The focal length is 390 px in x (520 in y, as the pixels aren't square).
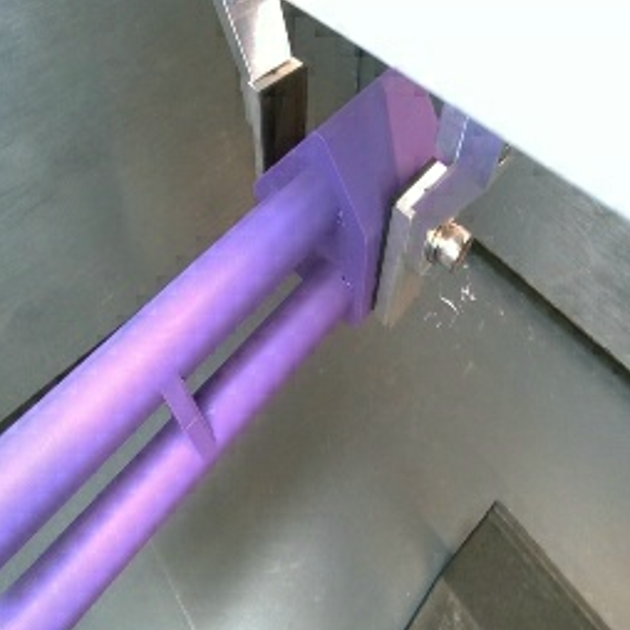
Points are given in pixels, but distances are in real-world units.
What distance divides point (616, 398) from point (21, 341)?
14.02 inches

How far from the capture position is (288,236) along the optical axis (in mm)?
114

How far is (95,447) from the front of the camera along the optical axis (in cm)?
9.2

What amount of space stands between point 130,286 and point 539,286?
267 mm

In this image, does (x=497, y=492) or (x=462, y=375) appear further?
(x=462, y=375)

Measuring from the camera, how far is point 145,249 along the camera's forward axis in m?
0.251

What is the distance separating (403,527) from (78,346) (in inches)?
8.20

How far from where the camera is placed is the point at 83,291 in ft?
0.772

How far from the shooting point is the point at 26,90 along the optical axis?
212mm

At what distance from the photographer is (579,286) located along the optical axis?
9.60 inches

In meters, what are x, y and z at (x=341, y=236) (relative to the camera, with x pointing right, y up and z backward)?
(0.008, 0.019, -0.127)

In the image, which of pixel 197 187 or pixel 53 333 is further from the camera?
pixel 197 187

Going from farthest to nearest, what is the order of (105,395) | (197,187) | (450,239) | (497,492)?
(197,187) > (497,492) > (450,239) > (105,395)

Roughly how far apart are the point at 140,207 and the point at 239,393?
0.172 meters

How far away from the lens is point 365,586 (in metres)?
0.193

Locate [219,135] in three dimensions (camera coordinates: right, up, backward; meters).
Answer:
(-0.066, 0.094, -0.268)

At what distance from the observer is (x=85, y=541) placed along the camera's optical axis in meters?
0.101

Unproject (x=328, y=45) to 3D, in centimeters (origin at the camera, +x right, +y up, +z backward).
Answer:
(1.1, 15.9, -30.5)

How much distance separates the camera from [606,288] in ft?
0.778

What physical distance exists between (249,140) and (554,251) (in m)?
0.213

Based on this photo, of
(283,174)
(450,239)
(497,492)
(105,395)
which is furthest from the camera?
(497,492)

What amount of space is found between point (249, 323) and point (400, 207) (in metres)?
0.164
